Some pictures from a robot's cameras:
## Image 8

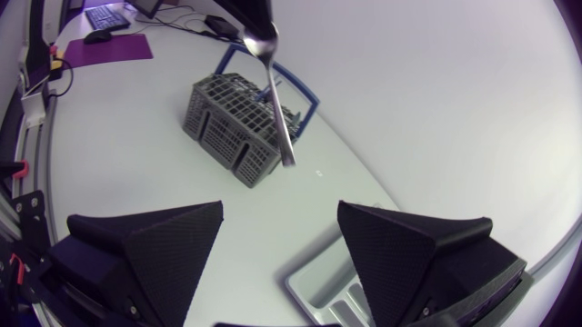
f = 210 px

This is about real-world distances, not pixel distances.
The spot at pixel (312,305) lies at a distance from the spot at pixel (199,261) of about 32.4cm.
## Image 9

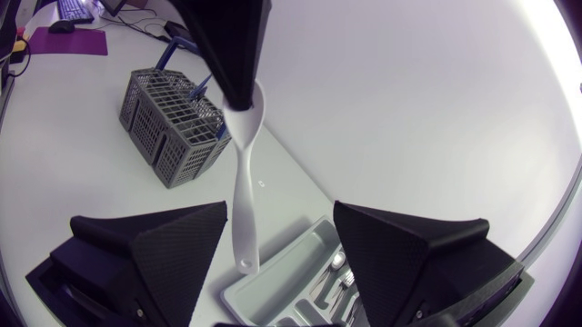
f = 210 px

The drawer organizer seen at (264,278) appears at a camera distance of 33.0cm.
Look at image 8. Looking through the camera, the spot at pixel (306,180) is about 52.2cm away.
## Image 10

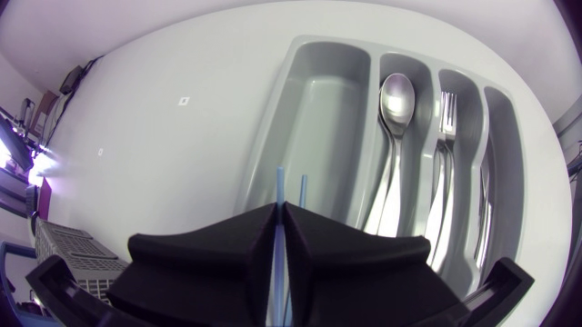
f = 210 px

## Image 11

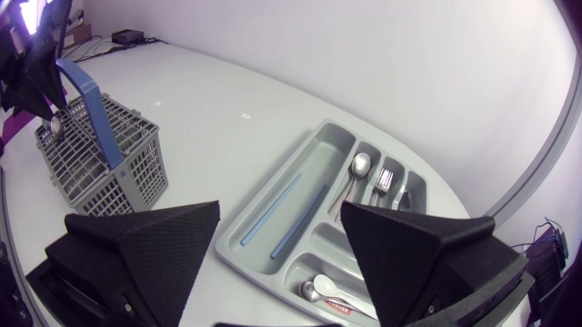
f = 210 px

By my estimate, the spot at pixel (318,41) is 56.6cm from the camera.
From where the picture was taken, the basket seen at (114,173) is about 16.0cm away.
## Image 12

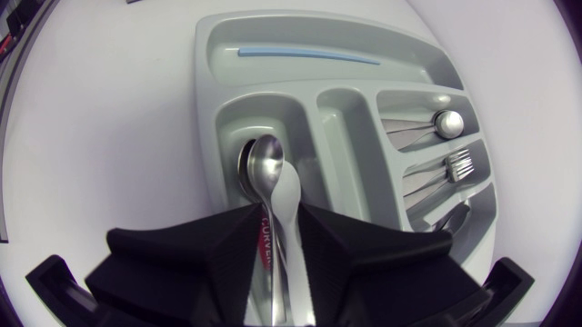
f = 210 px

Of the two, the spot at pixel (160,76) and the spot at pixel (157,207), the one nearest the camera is the spot at pixel (157,207).
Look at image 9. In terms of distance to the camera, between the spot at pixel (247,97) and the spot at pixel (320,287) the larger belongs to the spot at pixel (320,287).
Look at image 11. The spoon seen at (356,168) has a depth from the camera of 41.2cm.
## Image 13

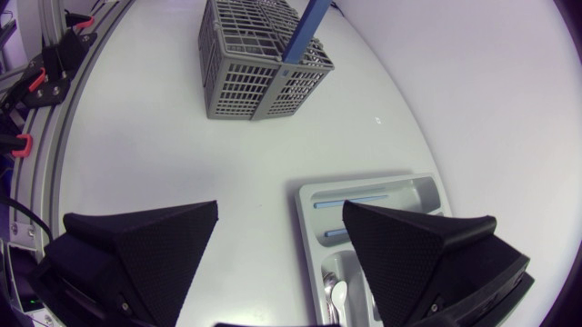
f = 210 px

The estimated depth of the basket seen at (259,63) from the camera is 19.8cm.
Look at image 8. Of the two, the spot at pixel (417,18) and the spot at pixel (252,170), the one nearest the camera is the spot at pixel (252,170).
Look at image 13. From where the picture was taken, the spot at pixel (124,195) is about 18.2cm away.
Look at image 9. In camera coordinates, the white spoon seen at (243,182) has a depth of 11.8cm.
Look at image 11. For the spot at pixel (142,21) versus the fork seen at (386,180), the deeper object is the spot at pixel (142,21).
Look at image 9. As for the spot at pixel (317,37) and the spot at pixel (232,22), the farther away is the spot at pixel (317,37).
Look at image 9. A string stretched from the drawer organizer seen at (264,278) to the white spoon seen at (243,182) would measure 30.1cm.
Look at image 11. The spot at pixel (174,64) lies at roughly 63.5cm from the camera.
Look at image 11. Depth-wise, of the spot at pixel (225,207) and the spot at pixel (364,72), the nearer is the spot at pixel (225,207).
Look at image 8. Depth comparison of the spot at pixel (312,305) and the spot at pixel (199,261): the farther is the spot at pixel (312,305).
